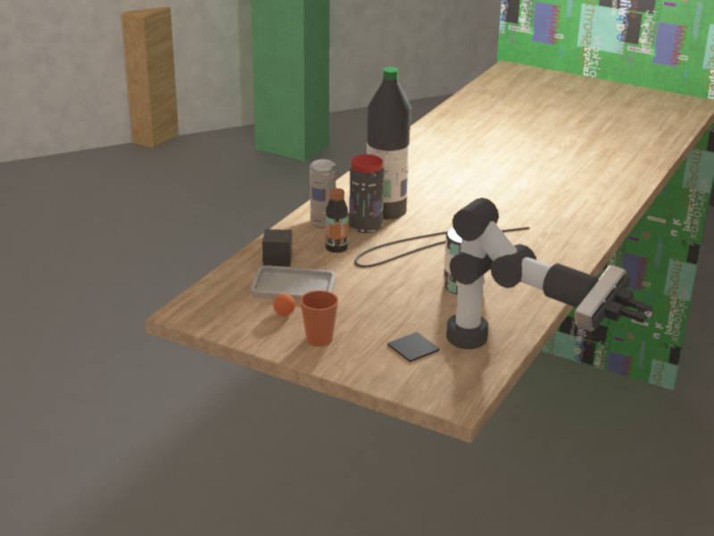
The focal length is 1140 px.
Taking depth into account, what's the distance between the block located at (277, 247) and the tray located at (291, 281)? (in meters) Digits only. 0.08
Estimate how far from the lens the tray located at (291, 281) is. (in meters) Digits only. 2.14
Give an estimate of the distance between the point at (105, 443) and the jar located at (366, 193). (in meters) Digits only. 1.33
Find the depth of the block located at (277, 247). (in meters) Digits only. 2.18
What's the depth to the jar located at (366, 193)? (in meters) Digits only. 2.28
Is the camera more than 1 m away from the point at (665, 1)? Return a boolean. True
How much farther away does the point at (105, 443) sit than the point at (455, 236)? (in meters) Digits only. 1.11
